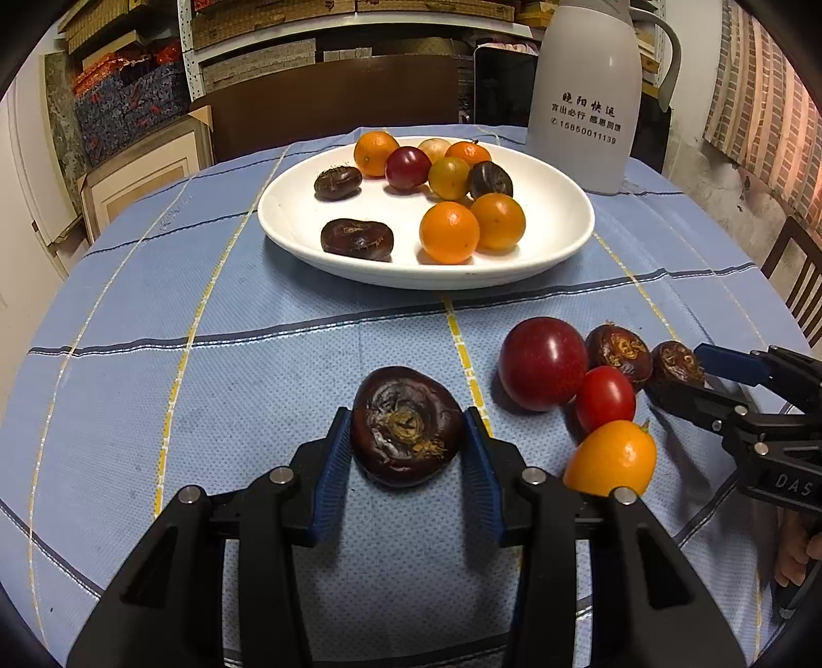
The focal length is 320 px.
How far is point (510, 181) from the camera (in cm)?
22.4
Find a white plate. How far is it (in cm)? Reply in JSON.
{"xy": [558, 209], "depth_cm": 22.4}
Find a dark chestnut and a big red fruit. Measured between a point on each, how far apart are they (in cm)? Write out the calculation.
Dark chestnut: pixel (406, 423), depth ≈ 10.9 cm
Big red fruit: pixel (543, 355), depth ≈ 11.2 cm
Difference across the image ≈ 5.7 cm
Depth difference = 11.2 − 10.9 = 0.3 cm
Total distance = √(difference across the image² + depth difference²) = √(5.7² + 0.3²) = 5.7 cm
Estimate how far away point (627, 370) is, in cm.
12.2
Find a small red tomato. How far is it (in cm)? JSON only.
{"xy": [606, 397], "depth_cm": 10.7}
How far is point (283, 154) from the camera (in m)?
0.38
